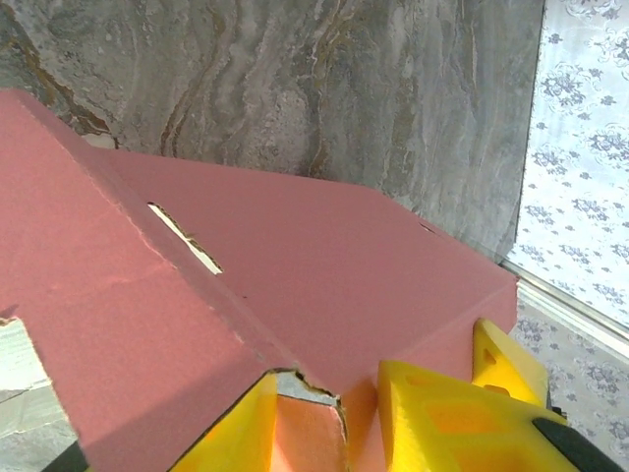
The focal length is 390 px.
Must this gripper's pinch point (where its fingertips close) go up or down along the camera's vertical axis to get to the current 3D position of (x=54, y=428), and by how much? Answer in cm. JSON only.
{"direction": "down", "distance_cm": 9.7}

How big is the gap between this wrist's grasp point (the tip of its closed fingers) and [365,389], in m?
0.01

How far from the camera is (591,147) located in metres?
0.46

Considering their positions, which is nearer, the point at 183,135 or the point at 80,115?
the point at 80,115

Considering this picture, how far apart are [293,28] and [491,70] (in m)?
0.25

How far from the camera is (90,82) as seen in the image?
179 mm

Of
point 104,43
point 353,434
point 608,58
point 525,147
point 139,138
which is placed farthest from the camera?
point 525,147

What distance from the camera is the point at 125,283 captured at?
8.4cm

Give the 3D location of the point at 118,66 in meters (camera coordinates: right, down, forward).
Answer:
(-0.096, -0.082, 0.183)

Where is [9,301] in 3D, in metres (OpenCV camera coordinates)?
(-0.067, 0.014, 0.082)

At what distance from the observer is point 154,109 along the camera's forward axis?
204mm

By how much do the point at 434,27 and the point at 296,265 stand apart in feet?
0.86

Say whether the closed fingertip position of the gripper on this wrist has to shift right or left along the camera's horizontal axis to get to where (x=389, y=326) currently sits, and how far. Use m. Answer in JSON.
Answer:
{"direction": "right", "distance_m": 0.021}

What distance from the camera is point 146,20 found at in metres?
0.18

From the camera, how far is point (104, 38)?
0.17 metres

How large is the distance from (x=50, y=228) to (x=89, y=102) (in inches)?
4.66

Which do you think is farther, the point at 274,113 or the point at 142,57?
the point at 274,113

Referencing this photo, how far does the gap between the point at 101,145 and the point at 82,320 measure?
0.483ft

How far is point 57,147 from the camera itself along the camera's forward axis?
0.363 ft

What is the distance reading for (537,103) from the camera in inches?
18.71

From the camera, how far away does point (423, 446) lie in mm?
56

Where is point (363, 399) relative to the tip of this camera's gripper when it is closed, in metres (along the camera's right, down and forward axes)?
(0.009, 0.005, 0.001)

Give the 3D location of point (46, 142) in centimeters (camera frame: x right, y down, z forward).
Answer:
(-8.0, -2.8, 11.2)

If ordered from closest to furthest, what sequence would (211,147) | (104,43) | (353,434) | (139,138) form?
(353,434), (104,43), (139,138), (211,147)

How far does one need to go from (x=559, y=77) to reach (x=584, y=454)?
49.2 centimetres

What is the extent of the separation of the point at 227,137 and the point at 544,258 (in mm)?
647

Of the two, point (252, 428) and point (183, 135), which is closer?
point (252, 428)
